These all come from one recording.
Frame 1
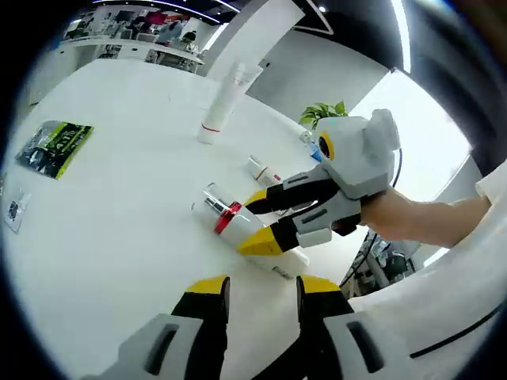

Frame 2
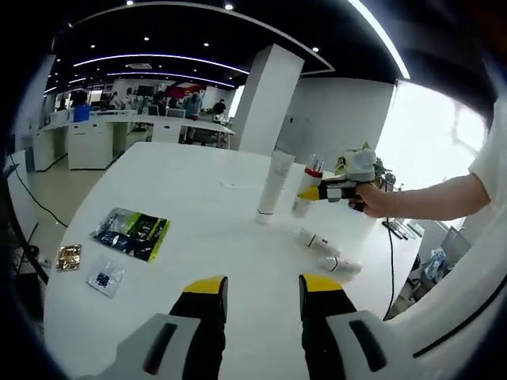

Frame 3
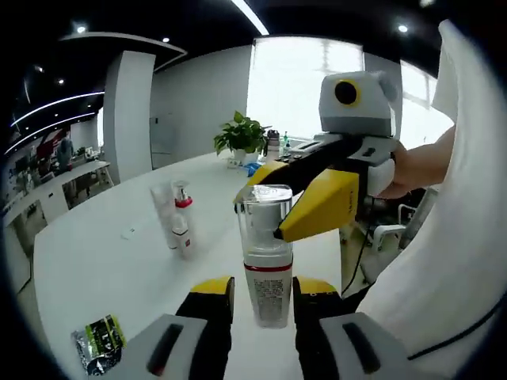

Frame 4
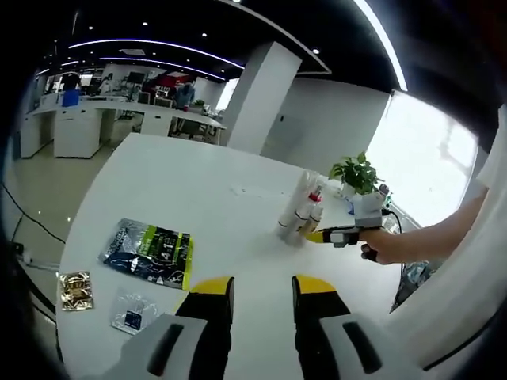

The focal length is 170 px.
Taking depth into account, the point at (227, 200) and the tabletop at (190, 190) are 11.0 cm apart.
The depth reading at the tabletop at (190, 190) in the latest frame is 44.2 cm.
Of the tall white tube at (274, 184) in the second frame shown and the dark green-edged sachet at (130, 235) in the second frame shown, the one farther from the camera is the tall white tube.
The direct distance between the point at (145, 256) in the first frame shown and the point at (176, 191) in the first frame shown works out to 10.0 cm.
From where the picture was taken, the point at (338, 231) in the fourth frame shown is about 34.6 cm away.
